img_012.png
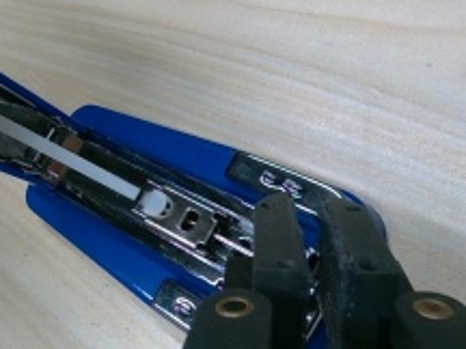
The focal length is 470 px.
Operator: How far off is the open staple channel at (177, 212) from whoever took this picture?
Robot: 145 mm
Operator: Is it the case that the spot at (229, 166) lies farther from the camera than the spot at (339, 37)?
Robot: no
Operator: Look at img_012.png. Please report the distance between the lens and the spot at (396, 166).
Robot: 137 mm
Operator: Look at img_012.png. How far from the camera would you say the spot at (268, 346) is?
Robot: 61 mm
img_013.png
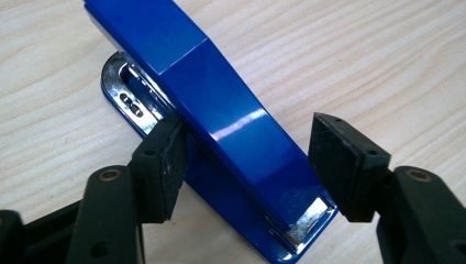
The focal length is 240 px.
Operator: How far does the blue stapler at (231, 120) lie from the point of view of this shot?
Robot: 80 mm
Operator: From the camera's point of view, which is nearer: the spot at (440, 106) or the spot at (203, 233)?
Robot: the spot at (203, 233)
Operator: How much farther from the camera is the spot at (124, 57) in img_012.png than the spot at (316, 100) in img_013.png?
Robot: 75 mm
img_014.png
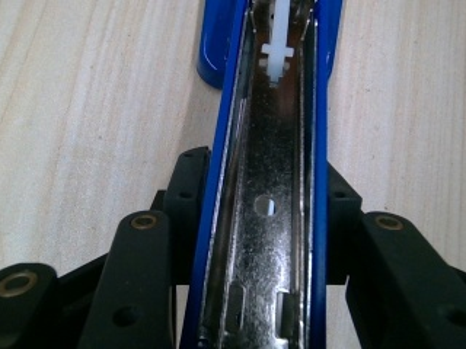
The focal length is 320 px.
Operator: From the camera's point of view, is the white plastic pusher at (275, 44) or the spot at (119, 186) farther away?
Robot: the spot at (119, 186)
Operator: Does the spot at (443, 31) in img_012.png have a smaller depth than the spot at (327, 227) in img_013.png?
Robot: no
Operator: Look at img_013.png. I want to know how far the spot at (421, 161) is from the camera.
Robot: 139 mm
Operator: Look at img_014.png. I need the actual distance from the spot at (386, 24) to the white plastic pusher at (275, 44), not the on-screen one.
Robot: 76 mm
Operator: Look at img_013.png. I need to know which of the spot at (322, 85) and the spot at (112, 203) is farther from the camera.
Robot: the spot at (322, 85)
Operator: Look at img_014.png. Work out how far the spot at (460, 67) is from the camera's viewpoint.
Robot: 127 mm
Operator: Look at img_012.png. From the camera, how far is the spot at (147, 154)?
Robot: 165 mm
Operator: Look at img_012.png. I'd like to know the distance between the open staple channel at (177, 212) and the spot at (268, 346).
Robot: 88 mm
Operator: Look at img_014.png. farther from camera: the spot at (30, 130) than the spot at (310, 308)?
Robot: yes
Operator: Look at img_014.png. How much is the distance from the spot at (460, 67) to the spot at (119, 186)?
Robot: 141 mm
